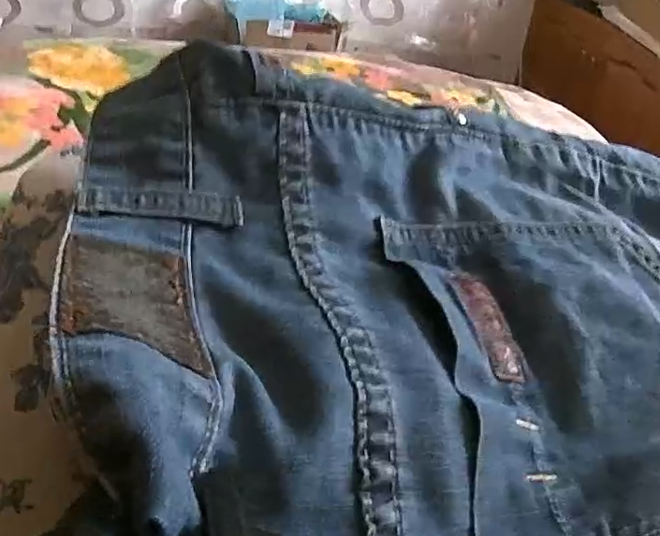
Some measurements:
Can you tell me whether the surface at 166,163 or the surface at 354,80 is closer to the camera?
surface at 166,163

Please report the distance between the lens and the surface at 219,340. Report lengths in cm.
15.4

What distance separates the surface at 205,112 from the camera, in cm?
21.1

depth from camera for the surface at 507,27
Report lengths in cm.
194.6

